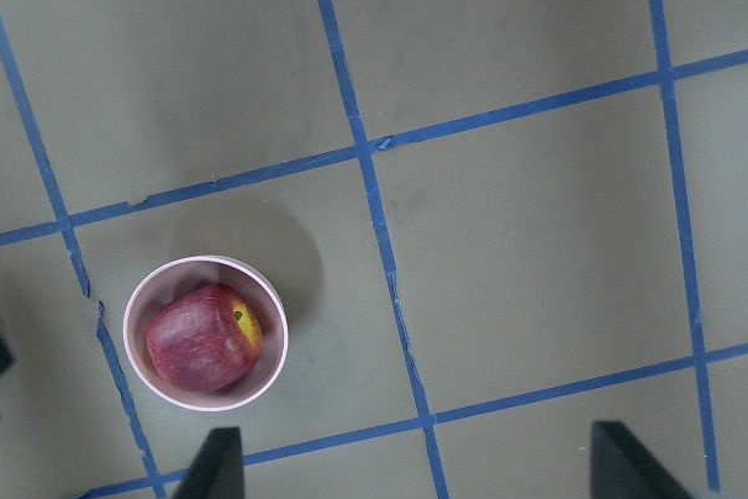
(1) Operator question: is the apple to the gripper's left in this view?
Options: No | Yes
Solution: Yes
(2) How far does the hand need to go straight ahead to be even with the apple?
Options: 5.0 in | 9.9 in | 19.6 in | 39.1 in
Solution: 9.9 in
